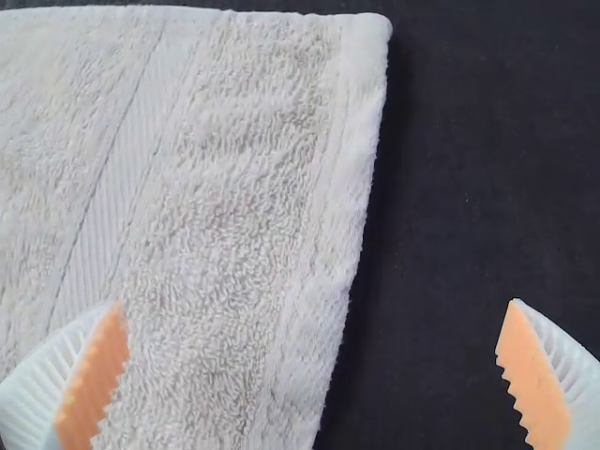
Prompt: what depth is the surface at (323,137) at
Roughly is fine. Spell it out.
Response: Six inches

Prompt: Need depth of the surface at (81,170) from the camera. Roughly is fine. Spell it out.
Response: Six inches

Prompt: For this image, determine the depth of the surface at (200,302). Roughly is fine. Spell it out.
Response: Six inches

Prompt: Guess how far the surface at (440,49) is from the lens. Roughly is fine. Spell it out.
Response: Seven inches

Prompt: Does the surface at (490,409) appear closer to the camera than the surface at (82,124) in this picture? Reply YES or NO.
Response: YES

